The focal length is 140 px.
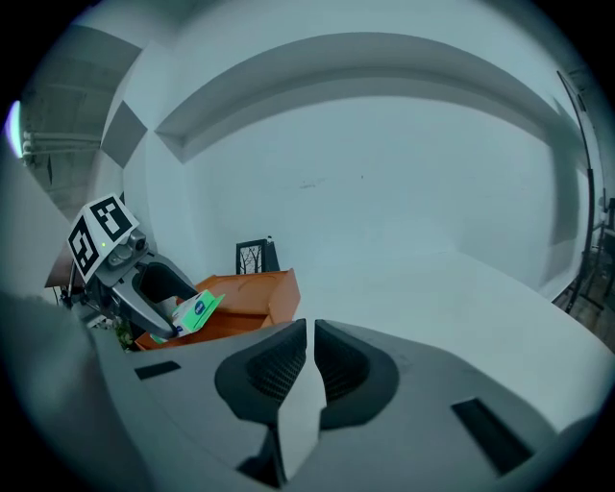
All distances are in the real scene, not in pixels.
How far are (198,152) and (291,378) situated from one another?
0.867 m

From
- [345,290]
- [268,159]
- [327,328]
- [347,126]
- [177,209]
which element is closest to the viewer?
[327,328]

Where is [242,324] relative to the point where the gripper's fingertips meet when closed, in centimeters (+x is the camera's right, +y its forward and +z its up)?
(-11.1, 12.4, -8.8)

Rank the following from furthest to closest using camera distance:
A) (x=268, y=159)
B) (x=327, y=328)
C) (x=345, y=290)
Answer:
(x=268, y=159) → (x=345, y=290) → (x=327, y=328)

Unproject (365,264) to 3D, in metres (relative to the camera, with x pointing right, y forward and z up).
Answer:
(0.198, 0.482, -0.065)

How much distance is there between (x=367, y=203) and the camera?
1.491ft

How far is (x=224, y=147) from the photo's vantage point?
498 millimetres

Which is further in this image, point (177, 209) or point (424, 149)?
point (177, 209)

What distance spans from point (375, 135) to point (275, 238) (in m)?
0.512

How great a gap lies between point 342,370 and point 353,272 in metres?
0.394

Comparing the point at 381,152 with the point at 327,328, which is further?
the point at 381,152

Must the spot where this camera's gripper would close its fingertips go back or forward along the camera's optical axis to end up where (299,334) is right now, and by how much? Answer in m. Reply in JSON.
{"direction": "back", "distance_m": 0.019}

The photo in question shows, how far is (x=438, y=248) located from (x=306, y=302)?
0.517 m

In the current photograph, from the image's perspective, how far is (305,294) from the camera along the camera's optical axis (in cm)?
37.2

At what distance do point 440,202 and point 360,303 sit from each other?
1.530 feet

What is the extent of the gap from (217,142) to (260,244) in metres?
0.514

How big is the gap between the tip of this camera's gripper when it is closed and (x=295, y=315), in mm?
215

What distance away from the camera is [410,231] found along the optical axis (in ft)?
1.463

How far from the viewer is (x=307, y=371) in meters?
0.166

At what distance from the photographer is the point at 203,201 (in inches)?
22.56

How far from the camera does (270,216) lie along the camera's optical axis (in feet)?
1.728

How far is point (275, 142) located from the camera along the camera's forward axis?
46.1 centimetres

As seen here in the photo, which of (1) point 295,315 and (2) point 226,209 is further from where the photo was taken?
(2) point 226,209

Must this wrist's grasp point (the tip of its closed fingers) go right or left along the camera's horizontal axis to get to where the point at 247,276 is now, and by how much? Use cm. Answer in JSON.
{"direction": "left", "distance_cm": 15.4}

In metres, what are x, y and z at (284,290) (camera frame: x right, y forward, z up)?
(-0.045, 0.266, -0.085)

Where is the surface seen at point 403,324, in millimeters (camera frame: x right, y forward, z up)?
(163, 207, -135)

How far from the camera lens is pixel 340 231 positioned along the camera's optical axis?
0.491m
